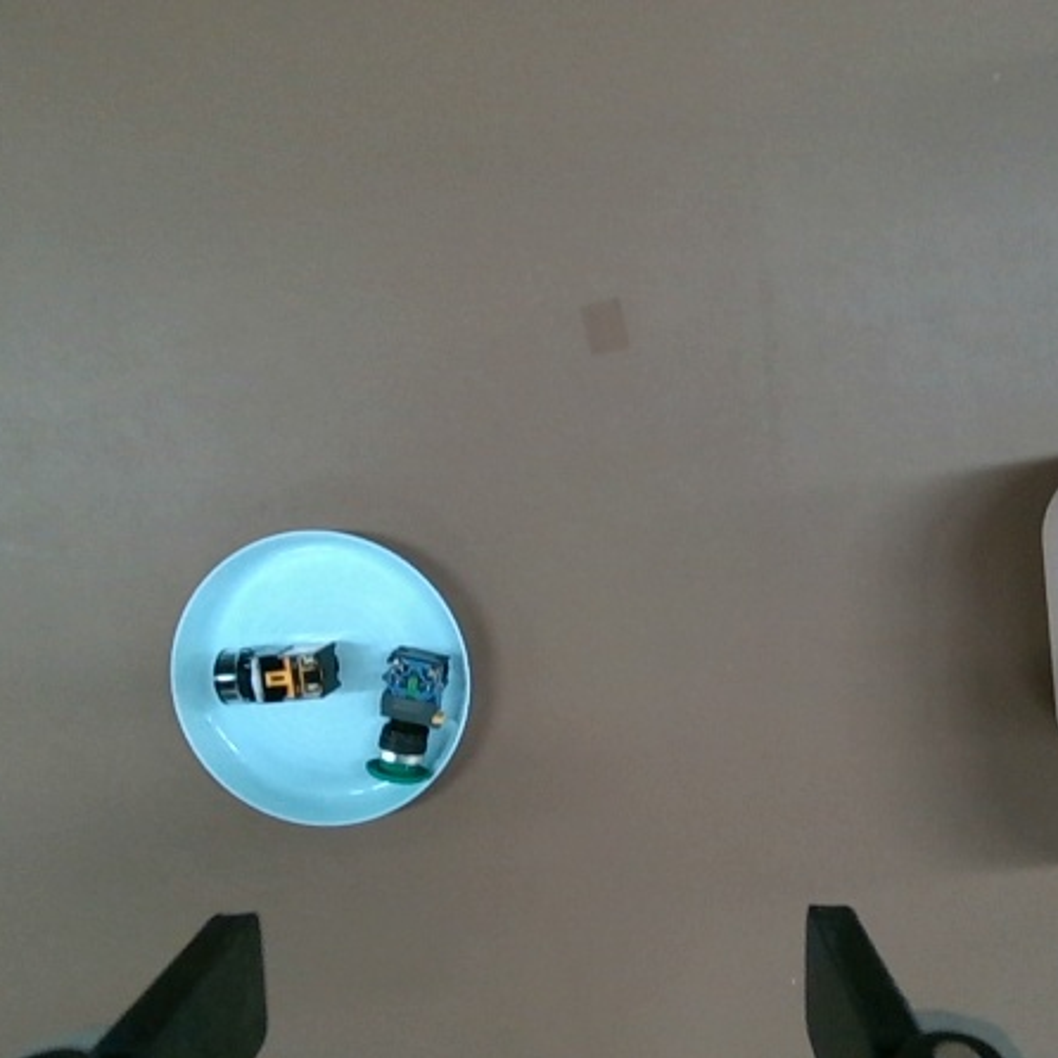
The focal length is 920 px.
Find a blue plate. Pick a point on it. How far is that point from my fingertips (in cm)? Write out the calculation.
Where the fingertips would meet: pixel (540, 927), depth: about 16.4 cm
Blue plate: pixel (302, 587), depth: about 57.1 cm
Forward = object depth - fingertip depth = 57.1 - 16.4 = 40.7 cm
Right of the fingertips: about -17.3 cm
Down from the fingertips: about -5.8 cm
Straight-line distance = sqrt(forward^2 + right^2 + down^2) = sqrt(40.7^2 + (-17.3)^2 + (-5.8)^2) = 44.6 cm
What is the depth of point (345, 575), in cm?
56.9
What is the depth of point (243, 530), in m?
0.570
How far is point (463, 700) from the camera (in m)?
0.562
